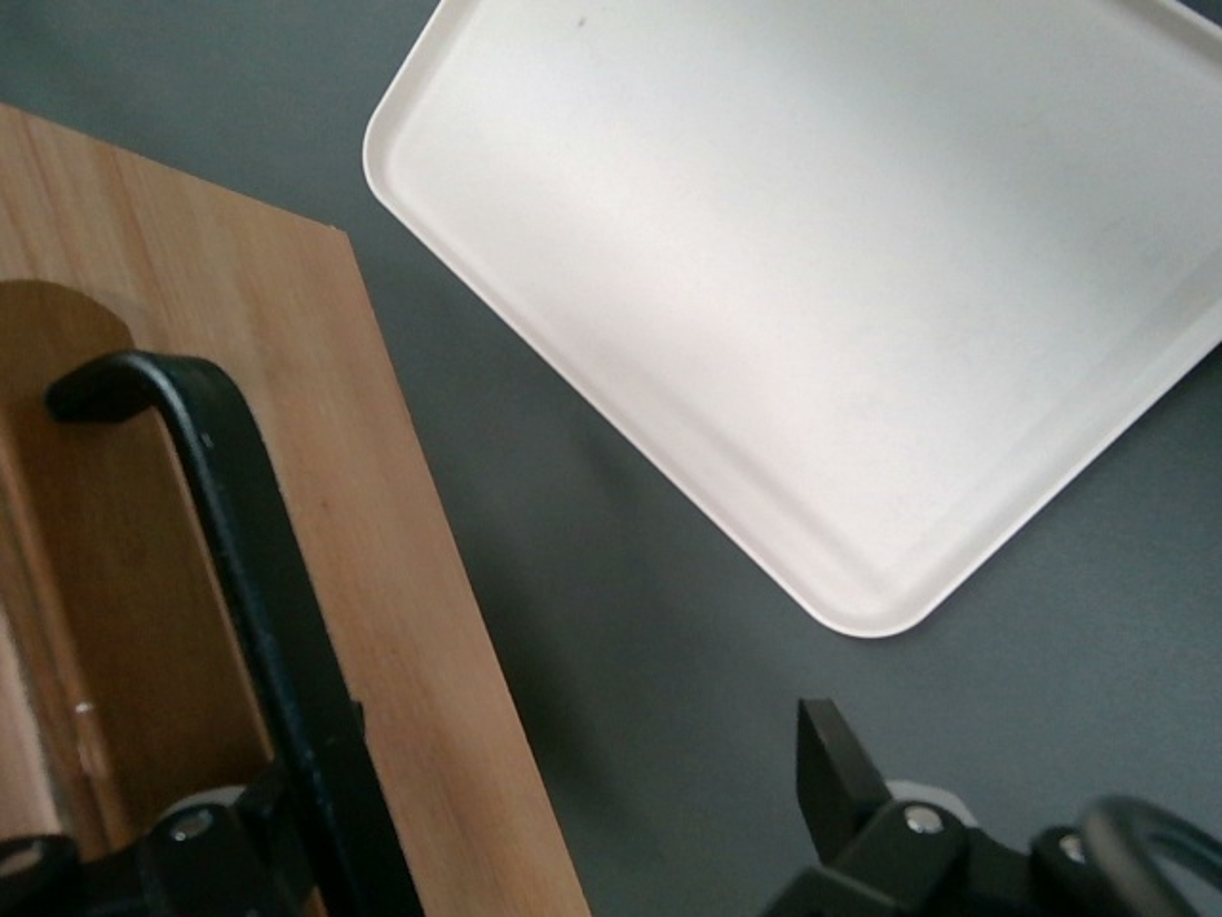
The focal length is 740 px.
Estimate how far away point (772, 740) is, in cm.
36.2
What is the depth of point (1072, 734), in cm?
31.5
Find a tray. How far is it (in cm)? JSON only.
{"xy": [871, 262], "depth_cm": 33.0}
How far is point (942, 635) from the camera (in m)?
0.331
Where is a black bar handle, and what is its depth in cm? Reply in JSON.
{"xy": [350, 835], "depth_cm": 11.1}
